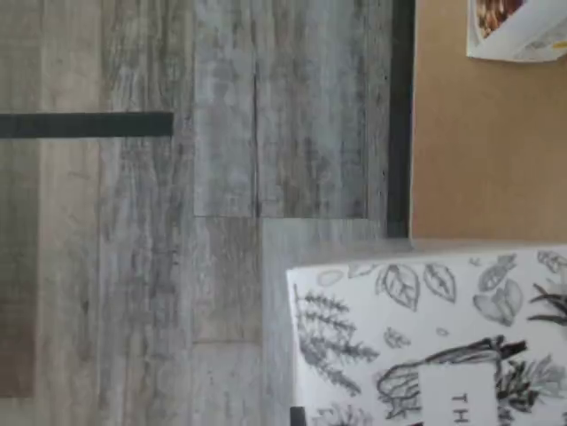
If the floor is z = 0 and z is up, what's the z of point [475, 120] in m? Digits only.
0.074
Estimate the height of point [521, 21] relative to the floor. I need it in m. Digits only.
0.138
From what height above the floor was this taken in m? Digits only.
0.412
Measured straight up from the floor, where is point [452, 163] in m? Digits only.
0.073
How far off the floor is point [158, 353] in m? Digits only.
0.000
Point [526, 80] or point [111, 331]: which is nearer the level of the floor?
point [111, 331]
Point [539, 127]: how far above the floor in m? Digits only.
0.074
